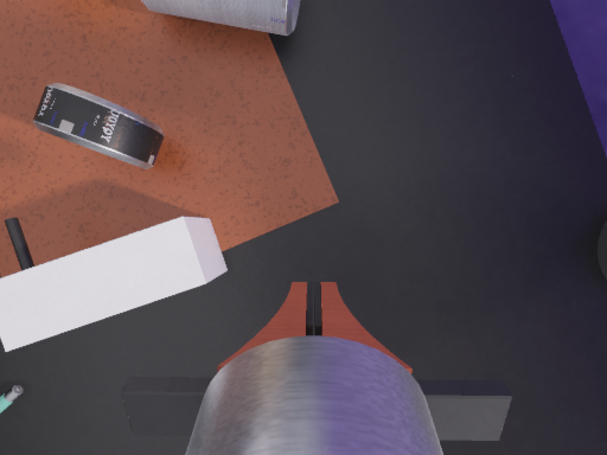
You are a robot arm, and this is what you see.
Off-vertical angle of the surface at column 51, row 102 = 65°
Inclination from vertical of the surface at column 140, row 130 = 29°
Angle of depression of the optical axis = 90°
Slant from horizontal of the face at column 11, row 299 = 0°
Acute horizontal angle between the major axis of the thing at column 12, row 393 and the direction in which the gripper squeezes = 41°
